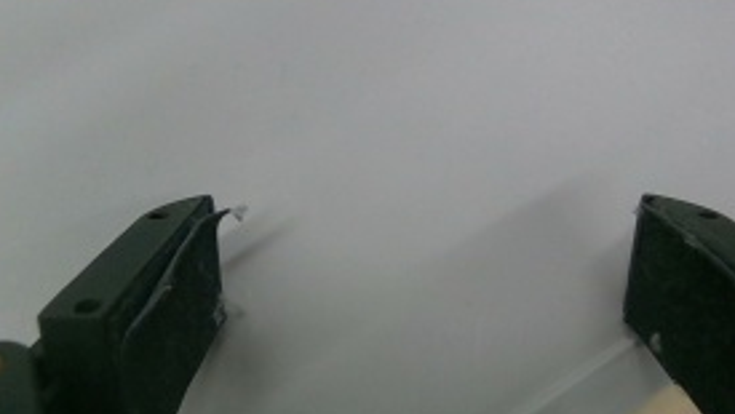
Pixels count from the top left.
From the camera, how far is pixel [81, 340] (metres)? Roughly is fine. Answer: around 0.07 metres
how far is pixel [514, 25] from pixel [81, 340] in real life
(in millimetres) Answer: around 150 millimetres
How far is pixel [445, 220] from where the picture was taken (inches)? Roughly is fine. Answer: around 6 inches
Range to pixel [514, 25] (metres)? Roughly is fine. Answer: around 0.17 metres
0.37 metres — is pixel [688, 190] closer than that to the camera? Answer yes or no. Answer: yes
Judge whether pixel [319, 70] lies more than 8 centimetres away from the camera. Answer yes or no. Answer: yes
